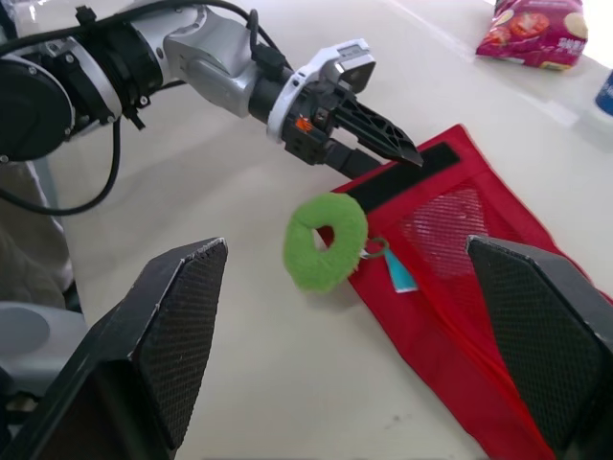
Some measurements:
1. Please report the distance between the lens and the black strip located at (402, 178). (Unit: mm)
Depth: 325 mm.
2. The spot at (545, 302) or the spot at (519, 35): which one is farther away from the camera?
It would be the spot at (519, 35).
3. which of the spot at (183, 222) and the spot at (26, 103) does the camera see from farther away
The spot at (183, 222).
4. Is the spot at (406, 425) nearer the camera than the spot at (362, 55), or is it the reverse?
The spot at (406, 425) is closest.
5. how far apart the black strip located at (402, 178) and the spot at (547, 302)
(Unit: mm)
That's roughly 266 mm.
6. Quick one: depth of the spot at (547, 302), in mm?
The camera is 68 mm from the spot at (547, 302).
